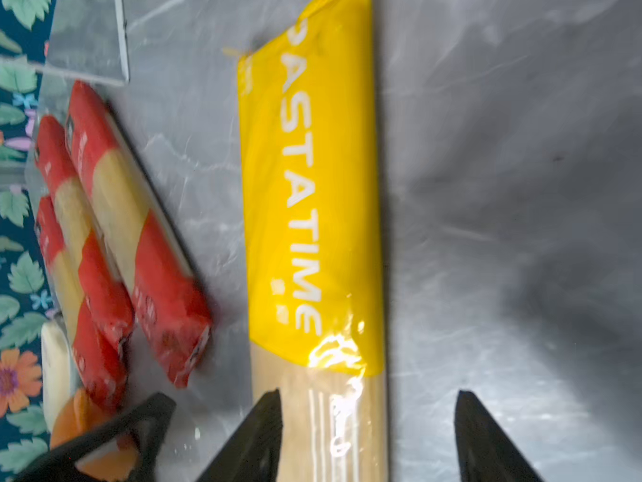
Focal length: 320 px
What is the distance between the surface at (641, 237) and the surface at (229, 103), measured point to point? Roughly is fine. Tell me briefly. Between the surface at (641, 237) and the surface at (229, 103), the distance is 21 centimetres.
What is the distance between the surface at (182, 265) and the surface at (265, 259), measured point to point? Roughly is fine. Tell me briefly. Between the surface at (182, 265) and the surface at (265, 259), the distance is 12 centimetres.
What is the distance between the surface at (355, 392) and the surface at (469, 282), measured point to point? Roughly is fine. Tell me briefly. Between the surface at (355, 392) and the surface at (469, 282), the distance is 7 centimetres.
